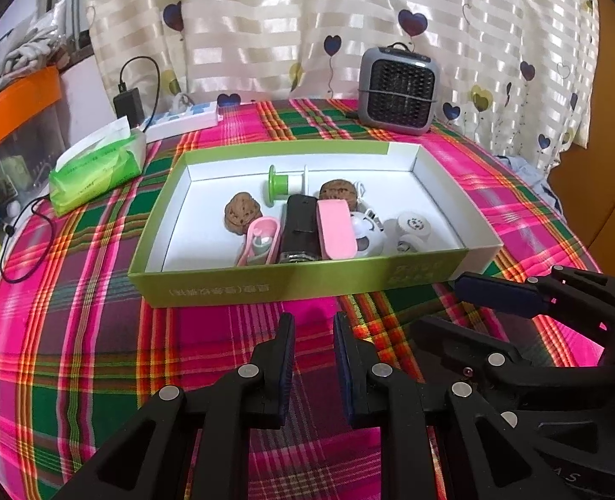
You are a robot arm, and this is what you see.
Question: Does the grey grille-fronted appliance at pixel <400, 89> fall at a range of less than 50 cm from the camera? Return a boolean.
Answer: true

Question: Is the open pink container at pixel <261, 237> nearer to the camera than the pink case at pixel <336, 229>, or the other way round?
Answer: the pink case

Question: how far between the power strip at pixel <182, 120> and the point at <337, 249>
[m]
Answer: 0.346 m

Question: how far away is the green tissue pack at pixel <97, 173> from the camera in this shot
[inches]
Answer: 8.5 in

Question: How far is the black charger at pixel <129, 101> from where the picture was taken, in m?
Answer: 0.289 m

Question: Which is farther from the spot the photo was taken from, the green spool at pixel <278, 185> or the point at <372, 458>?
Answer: the green spool at pixel <278, 185>

